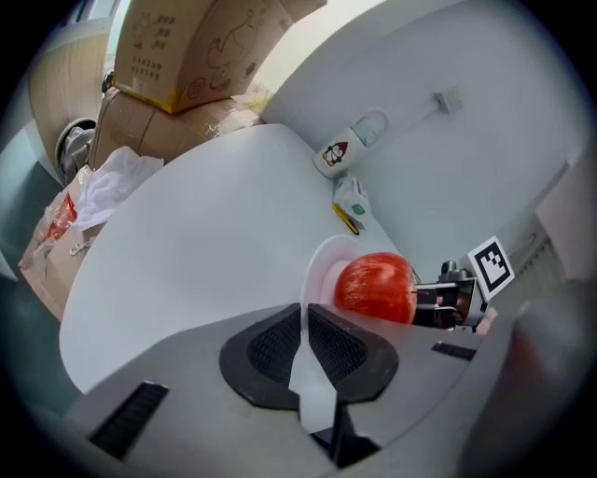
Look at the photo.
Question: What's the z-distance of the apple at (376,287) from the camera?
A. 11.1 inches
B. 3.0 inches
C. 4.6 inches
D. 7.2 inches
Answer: C

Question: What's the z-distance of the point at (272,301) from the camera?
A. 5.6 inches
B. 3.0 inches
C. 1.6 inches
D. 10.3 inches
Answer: A

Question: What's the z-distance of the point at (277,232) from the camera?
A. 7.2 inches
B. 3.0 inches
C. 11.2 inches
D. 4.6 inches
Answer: A

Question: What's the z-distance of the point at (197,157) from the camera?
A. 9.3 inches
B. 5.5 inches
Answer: B

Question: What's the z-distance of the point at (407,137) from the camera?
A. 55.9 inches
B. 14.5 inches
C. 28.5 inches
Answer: B

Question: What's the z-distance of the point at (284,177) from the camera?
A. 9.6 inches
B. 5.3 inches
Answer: A

